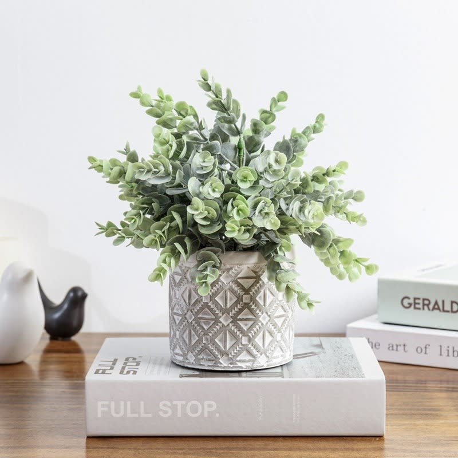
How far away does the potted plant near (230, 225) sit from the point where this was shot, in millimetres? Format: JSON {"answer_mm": 772}
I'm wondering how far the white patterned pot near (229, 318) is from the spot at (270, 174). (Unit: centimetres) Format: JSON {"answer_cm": 12.6}
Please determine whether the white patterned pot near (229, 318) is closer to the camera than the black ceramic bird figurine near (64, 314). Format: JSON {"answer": true}
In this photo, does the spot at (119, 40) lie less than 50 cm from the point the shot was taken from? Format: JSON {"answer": false}
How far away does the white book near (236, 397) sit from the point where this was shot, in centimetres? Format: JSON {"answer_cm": 80.3}
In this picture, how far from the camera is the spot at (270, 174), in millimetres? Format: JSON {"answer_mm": 794}
